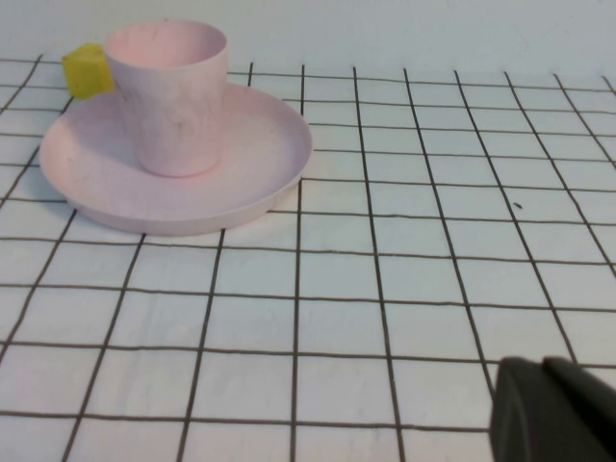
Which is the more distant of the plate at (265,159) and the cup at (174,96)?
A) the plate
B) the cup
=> A)
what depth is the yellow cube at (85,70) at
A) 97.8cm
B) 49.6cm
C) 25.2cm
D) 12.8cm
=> B)
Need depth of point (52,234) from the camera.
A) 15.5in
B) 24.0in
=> A)
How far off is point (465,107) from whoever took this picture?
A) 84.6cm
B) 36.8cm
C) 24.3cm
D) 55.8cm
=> D)
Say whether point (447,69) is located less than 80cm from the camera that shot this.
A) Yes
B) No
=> A)
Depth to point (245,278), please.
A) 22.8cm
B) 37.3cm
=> B)
